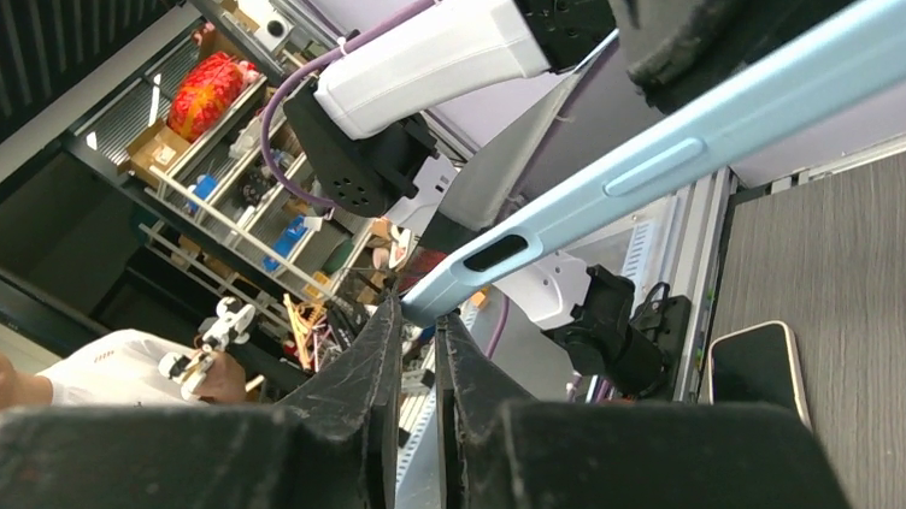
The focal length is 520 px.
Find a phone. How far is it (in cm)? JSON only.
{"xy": [756, 376], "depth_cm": 45.7}
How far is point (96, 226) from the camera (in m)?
3.966
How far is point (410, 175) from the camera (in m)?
0.446
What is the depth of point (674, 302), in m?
0.587
